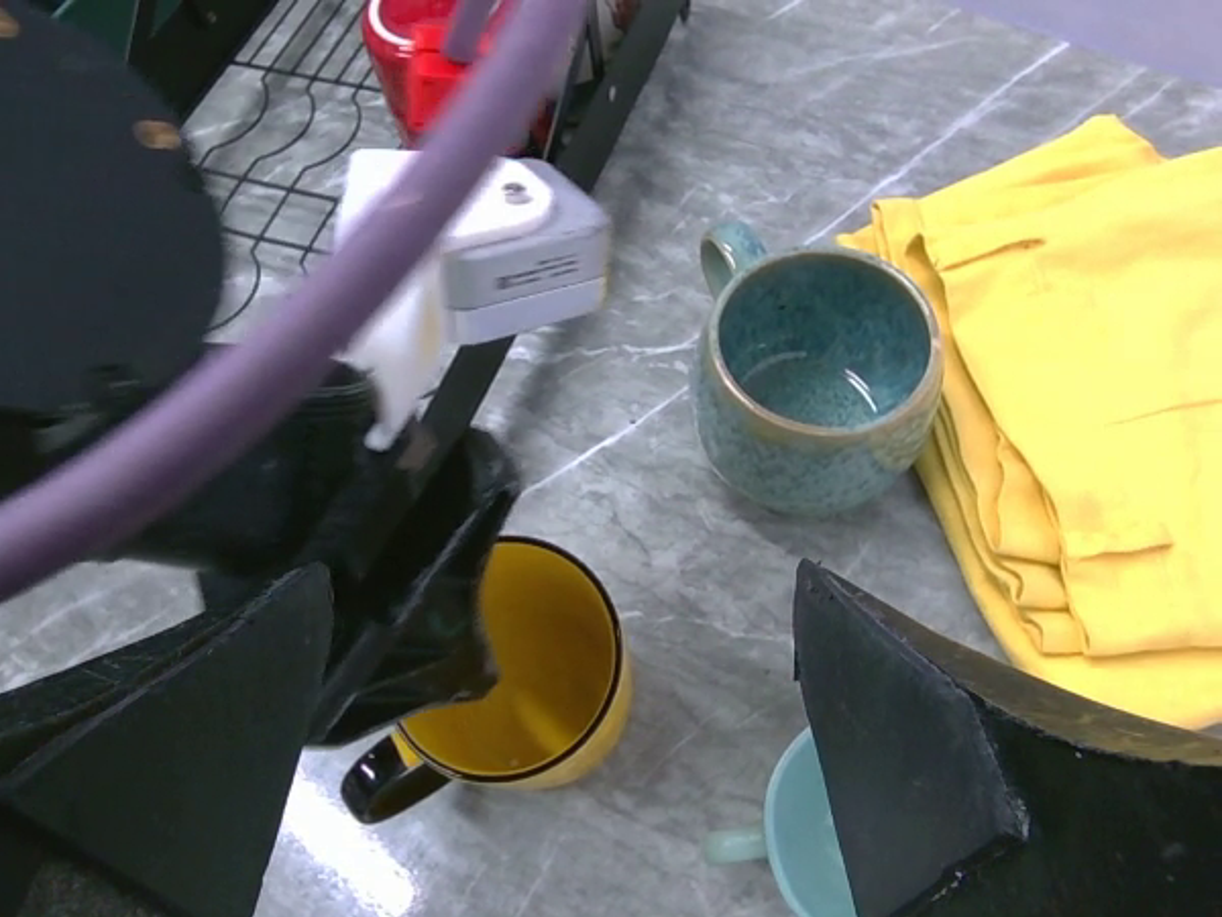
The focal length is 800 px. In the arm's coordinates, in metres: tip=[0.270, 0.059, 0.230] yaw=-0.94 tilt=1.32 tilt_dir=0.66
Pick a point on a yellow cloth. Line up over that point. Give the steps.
Yellow cloth: pixel (1080, 304)
Spot straight below the gripper: (642, 745)
Offset right in the picture ≈ 0.213 m
Offset up in the picture ≈ 0.190 m
Picture right, in the arm's axes = (cos(yaw), sin(yaw)) = (cos(-0.94), sin(-0.94)) = (0.590, -0.808)
Picture up, in the arm's axes = (-sin(yaw), cos(yaw)) = (0.808, 0.590)
Move = offset right × picture right + offset up × picture up = 0.213 × (0.590, -0.808) + 0.190 × (0.808, 0.590) = (0.279, -0.060) m
New position = tip + move = (0.270, 0.059) + (0.279, -0.060) = (0.549, -0.001) m
Length of the move = √(0.279² + (-0.060)²) = 0.285 m
Lined up before the move (within 0.02 m)? 0.285 ≥ 0.02, so no
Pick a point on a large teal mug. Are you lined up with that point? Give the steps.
Large teal mug: pixel (815, 375)
Spot straight below the gripper: (642, 745)
Offset right in the picture ≈ 0.090 m
Offset up in the picture ≈ 0.171 m
Picture right, in the arm's axes = (cos(yaw), sin(yaw)) = (cos(-0.94), sin(-0.94)) = (0.590, -0.808)
Picture up, in the arm's axes = (-sin(yaw), cos(yaw)) = (0.808, 0.590)
Move = offset right × picture right + offset up × picture up = 0.090 × (0.590, -0.808) + 0.171 × (0.808, 0.590) = (0.191, 0.028) m
New position = tip + move = (0.270, 0.059) + (0.191, 0.028) = (0.461, 0.087) m
Length of the move = √(0.191² + 0.028²) = 0.193 m
Lined up (within 0.02 m)? 0.193 ≥ 0.02, so no
